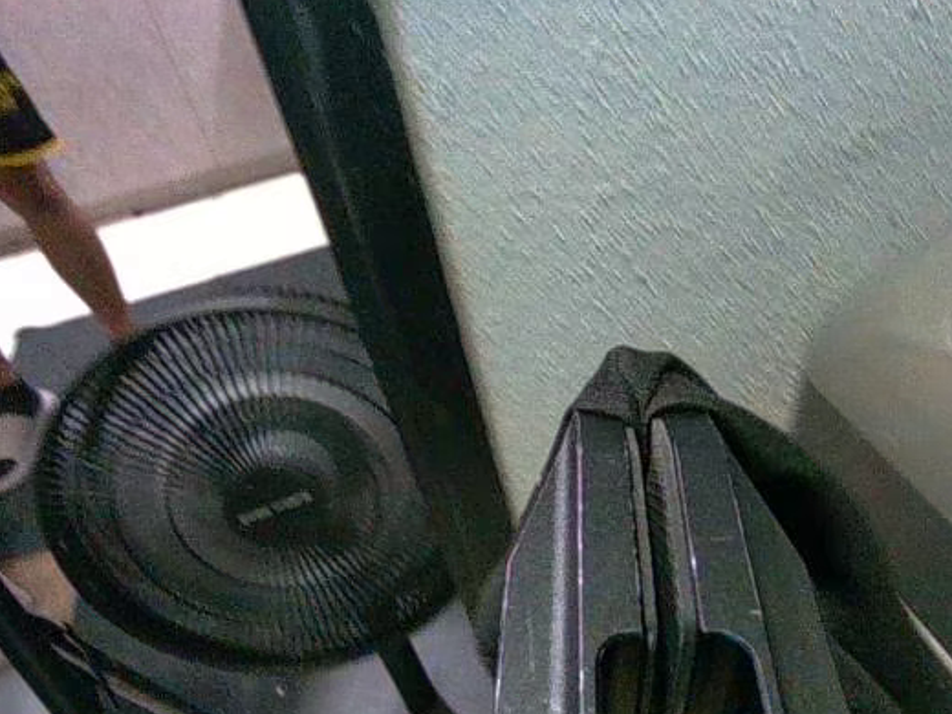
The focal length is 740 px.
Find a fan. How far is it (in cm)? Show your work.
Location: (229, 504)
Opposite edges: (159, 324), (289, 662)
Size in the image = sqrt((289 - 159)^2 + (662 - 324)^2) = 362 px
Real size ≈ 28.9 cm
Distance from the camera = focal length * real size / size in the image = 740 * 28.9 / 362 = 59.1 cm
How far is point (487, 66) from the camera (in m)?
0.23
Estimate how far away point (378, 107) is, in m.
0.23
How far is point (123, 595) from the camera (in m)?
0.58
